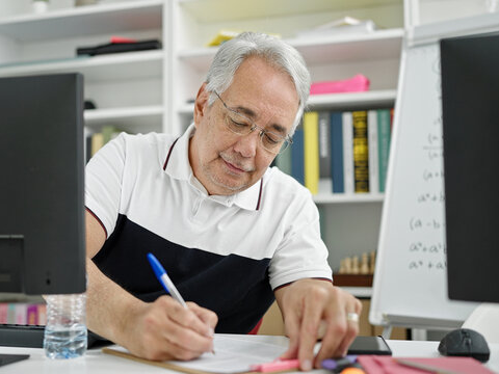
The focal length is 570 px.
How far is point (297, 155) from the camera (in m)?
2.357
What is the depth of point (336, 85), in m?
2.355
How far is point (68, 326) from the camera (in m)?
0.961
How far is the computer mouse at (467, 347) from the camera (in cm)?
89.9
